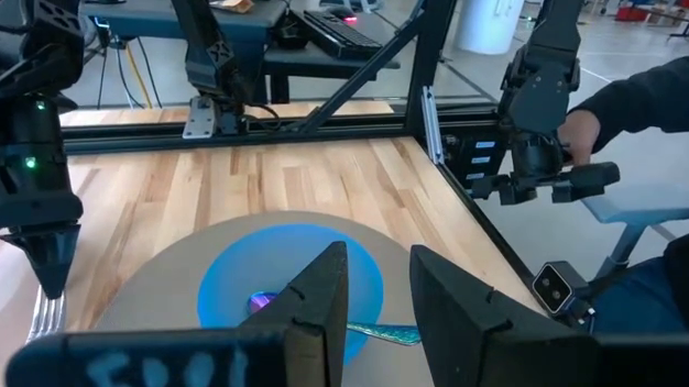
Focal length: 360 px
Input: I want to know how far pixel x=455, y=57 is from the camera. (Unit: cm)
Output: 376.5
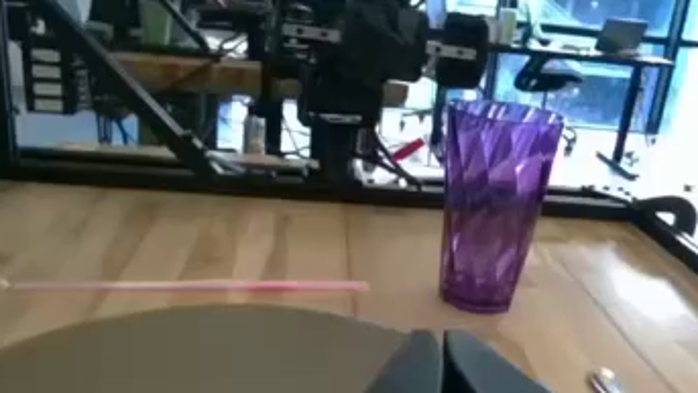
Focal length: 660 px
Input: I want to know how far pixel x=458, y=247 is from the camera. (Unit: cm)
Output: 51.7
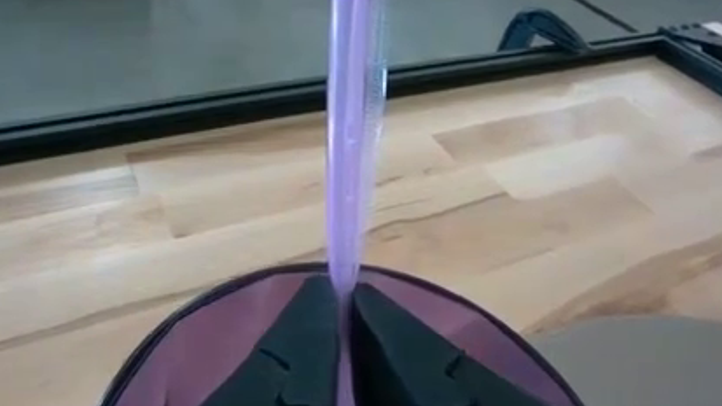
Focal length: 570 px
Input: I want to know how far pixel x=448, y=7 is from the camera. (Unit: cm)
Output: 285.5
